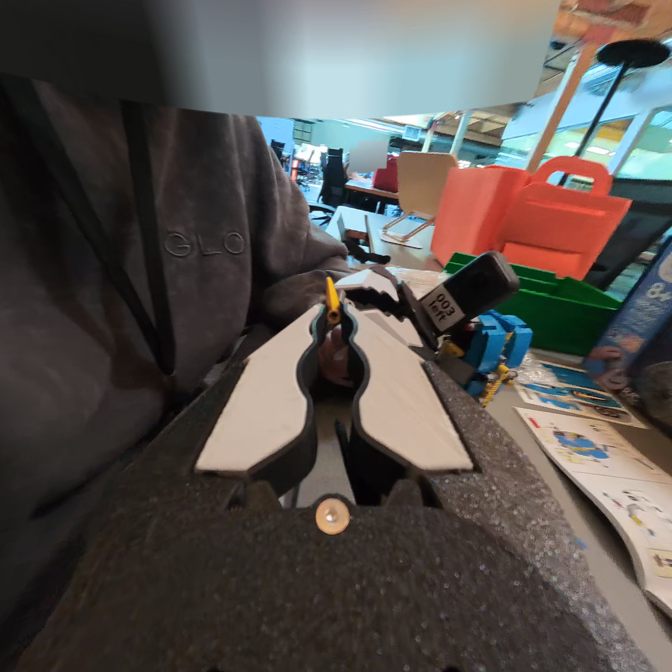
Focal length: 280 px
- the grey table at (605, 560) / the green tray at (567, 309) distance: 38 cm
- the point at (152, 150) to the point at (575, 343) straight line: 67 cm
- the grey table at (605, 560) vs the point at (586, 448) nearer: the grey table at (605, 560)
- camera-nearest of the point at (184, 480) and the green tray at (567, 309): the point at (184, 480)
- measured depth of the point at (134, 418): 22 cm
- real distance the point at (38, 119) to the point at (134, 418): 19 cm
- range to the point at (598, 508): 26 cm
